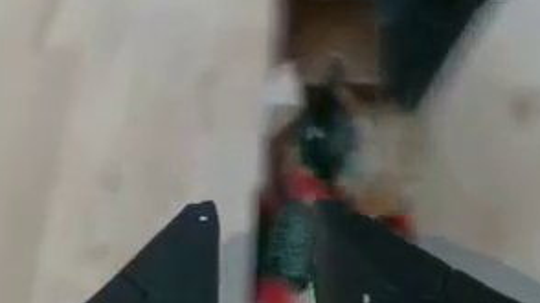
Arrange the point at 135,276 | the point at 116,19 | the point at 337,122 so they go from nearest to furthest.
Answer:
1. the point at 135,276
2. the point at 337,122
3. the point at 116,19

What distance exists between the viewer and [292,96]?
31.4 cm

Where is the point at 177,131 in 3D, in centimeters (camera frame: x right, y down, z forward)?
(-6.4, -1.4, 40.4)

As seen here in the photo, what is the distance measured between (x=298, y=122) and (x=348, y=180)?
0.038 m

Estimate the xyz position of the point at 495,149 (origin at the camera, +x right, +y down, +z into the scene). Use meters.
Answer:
(0.133, -0.002, 0.374)

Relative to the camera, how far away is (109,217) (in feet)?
1.254

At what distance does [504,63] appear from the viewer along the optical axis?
398mm

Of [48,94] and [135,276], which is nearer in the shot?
[135,276]

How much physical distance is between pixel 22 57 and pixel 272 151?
253 millimetres

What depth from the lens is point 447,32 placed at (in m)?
0.200

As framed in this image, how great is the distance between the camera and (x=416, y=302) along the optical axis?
0.069 metres

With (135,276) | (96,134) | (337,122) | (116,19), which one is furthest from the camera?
(116,19)

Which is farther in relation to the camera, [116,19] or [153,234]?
[116,19]

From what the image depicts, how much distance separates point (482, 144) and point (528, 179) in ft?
0.104

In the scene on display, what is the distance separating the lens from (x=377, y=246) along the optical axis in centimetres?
8.6

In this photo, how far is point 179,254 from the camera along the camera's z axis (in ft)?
0.265

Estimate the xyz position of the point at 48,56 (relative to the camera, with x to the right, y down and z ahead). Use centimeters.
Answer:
(-17.2, -7.4, 44.3)

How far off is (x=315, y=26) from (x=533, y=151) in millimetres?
158

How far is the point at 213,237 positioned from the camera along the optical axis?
3.54 inches

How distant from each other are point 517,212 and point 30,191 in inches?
12.05

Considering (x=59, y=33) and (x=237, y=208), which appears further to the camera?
(x=59, y=33)

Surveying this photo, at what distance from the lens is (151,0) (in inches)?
17.88

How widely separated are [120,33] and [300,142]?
21.1 cm
